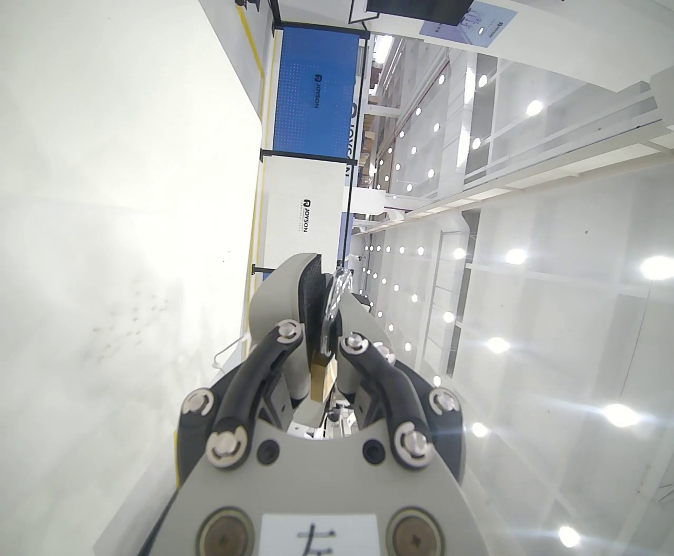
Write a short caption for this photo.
Robot gripper in a bright industrial hall
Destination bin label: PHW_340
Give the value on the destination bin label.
The destination bin label is PHW_340.
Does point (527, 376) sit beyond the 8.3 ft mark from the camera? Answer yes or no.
Yes.
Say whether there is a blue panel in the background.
Yes, there is.
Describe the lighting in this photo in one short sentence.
The scene is brightly lit by many ceiling lights, some of them glaring.
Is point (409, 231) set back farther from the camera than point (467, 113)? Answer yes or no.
Yes.
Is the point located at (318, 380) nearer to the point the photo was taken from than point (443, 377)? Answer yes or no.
Yes.
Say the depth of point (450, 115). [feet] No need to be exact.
About 19 ft.
